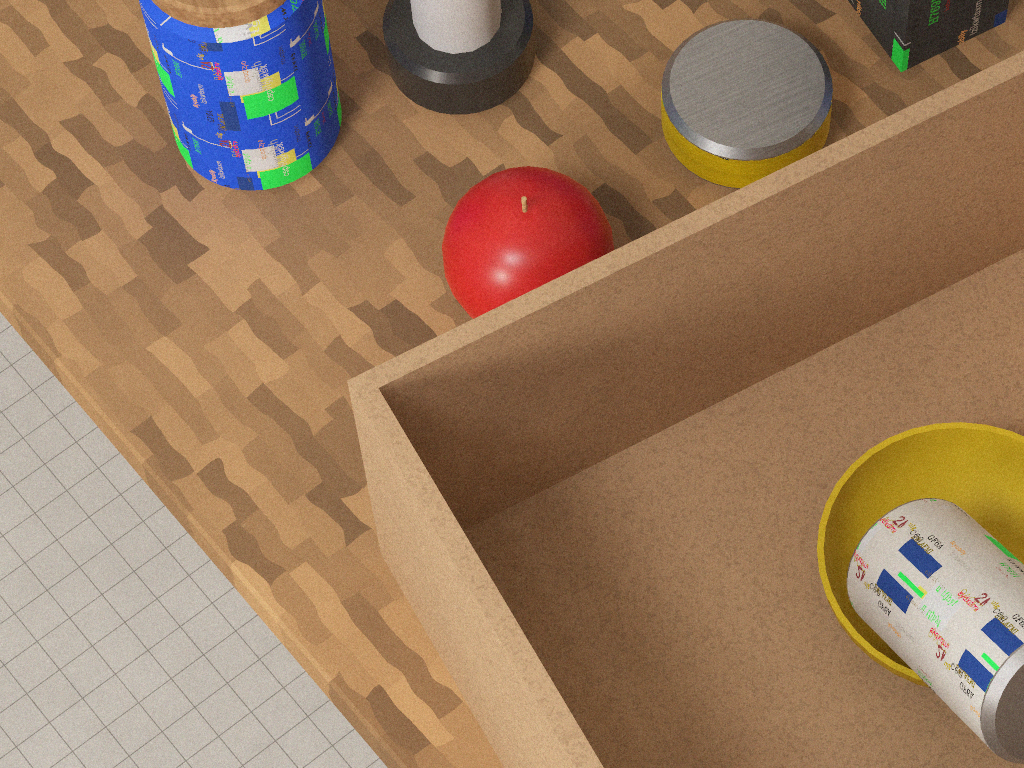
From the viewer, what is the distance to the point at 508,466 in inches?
53.16

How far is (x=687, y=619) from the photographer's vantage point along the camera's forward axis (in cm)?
135.4

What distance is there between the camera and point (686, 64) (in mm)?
1464

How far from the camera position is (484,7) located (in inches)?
57.05

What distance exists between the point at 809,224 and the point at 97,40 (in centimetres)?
42.8

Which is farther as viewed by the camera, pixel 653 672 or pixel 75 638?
pixel 75 638

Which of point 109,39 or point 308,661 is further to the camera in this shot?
point 109,39

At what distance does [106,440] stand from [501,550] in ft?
3.82

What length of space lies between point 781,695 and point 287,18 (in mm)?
387

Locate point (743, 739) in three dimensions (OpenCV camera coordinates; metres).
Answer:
(0.104, 0.160, 1.325)

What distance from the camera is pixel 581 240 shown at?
138.0 centimetres

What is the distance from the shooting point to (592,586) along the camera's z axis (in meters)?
1.36

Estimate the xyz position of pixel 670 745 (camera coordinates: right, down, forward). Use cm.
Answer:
(7.1, 16.3, 132.5)

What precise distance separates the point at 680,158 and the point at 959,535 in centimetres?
29.0

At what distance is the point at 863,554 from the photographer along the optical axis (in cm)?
128.7

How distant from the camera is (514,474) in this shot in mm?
1360

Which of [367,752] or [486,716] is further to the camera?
[367,752]

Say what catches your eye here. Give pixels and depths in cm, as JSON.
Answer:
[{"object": "can", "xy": [745, 101], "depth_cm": 145.2}]
